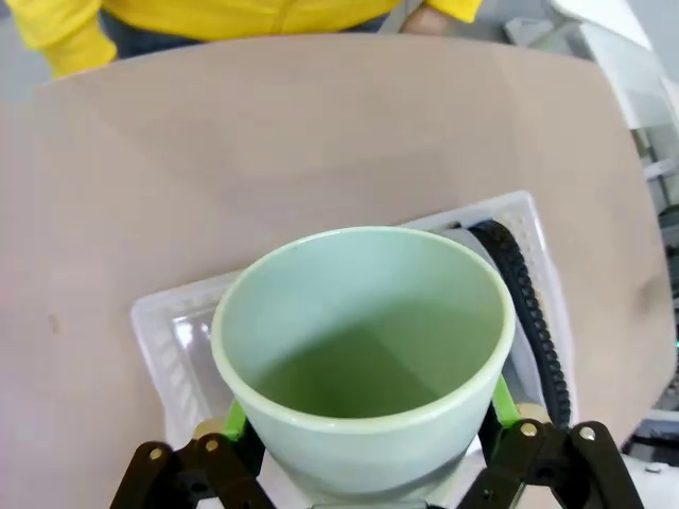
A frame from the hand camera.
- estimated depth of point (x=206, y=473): 0.09m
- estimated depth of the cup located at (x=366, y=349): 0.15m
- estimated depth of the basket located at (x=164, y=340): 0.19m
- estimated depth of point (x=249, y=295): 0.11m
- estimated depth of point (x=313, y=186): 0.30m
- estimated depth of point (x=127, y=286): 0.24m
